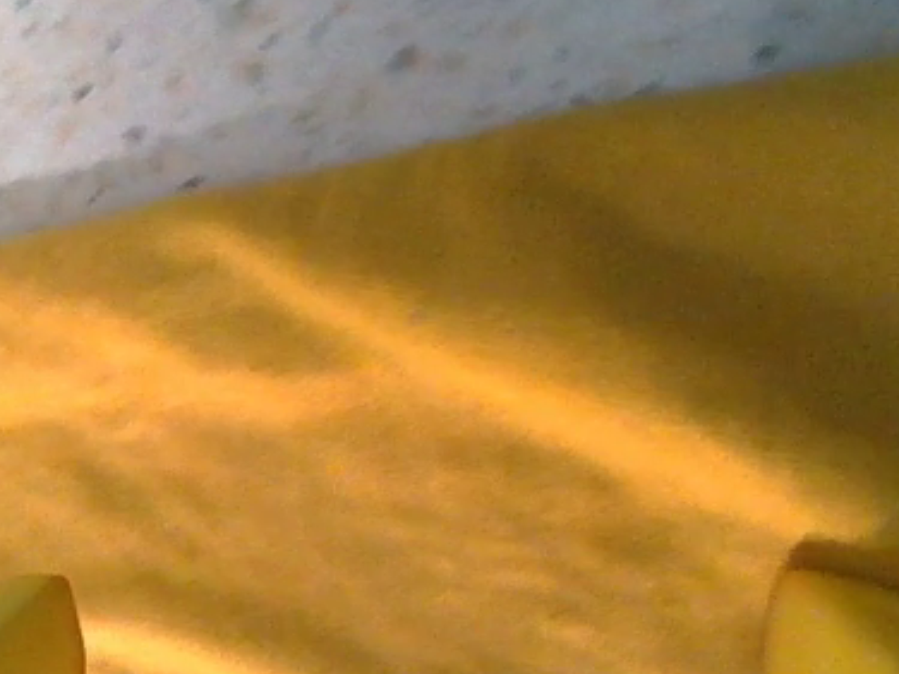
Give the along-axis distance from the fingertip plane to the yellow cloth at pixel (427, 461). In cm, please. It's 2.1 centimeters.
